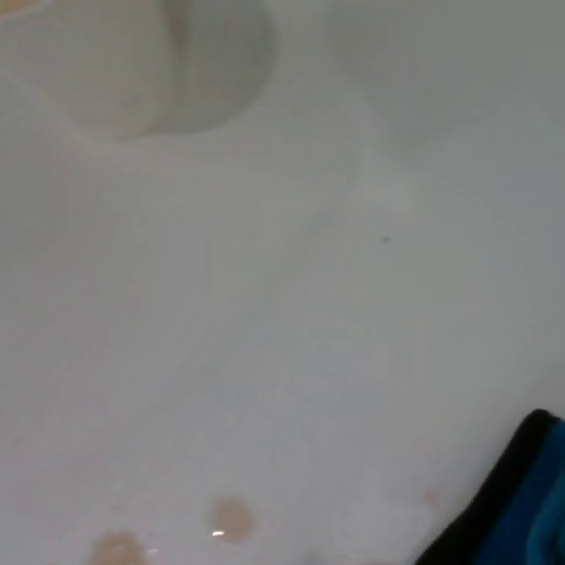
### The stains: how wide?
14 millimetres

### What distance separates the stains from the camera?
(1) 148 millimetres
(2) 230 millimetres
(2) 230 millimetres

